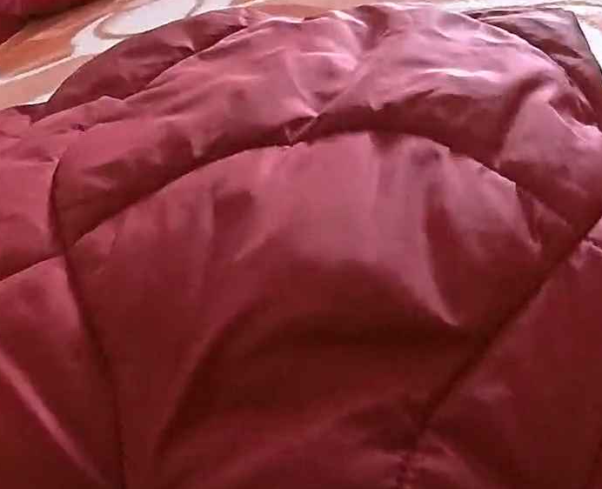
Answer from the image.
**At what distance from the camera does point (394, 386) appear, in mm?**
About 104 mm

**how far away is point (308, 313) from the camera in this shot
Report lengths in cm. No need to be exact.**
About 11 cm

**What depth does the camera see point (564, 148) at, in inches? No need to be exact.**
About 5 in

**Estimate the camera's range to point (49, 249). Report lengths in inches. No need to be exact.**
About 5 in

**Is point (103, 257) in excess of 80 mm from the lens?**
Yep

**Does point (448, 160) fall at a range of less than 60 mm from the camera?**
Nope

